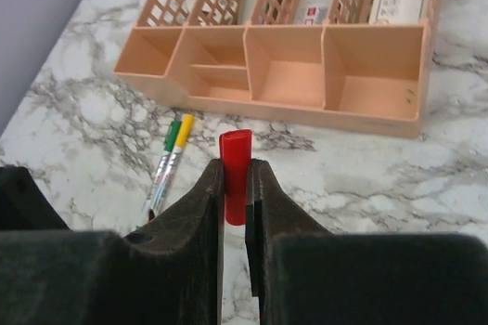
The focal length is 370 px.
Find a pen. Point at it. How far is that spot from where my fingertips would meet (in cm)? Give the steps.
Where the fingertips would meet: at (239, 166), depth ≈ 14.9 cm
Pen: at (186, 120), depth ≈ 44.9 cm
Forward = object depth - fingertip depth = 44.9 - 14.9 = 30.0 cm
Right of the fingertips ≈ -7.8 cm
Down from the fingertips ≈ -2.0 cm
Distance = √(forward² + right² + down²) = √(30.0² + (-7.8)² + (-2.0)²) = 31.1 cm
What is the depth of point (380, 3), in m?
0.36
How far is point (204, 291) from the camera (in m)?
0.08
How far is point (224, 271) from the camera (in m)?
0.36
